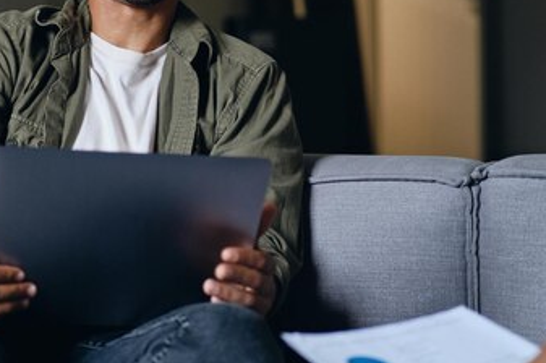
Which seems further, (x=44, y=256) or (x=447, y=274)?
(x=447, y=274)

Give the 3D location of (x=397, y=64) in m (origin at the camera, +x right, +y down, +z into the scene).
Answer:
(0.76, -0.72, 7.97)

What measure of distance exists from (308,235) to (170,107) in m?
0.27

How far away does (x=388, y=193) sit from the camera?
1827 mm

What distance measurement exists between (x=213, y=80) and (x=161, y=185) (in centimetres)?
51

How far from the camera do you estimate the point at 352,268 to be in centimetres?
184

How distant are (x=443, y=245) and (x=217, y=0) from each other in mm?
5187

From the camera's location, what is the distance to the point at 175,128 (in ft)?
5.88

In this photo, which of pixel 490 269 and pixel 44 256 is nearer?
pixel 44 256

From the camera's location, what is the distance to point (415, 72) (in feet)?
26.0

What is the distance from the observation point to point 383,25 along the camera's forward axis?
26.2 feet

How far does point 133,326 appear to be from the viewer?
1575 millimetres

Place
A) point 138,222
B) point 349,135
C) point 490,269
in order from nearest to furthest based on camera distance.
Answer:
point 138,222 < point 490,269 < point 349,135

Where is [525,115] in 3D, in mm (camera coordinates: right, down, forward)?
(1529, -398, 7956)

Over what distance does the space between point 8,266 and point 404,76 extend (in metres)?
6.67

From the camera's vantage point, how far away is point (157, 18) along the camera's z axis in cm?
186

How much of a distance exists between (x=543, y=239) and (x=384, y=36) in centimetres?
634

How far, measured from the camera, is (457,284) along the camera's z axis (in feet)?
5.91

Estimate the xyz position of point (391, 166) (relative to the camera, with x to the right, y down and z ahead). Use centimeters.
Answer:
(17, -2, 186)

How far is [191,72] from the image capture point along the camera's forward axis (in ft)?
6.00

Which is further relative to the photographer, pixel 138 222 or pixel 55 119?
pixel 55 119

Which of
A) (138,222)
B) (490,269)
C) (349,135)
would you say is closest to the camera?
(138,222)

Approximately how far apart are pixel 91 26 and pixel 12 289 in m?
0.60
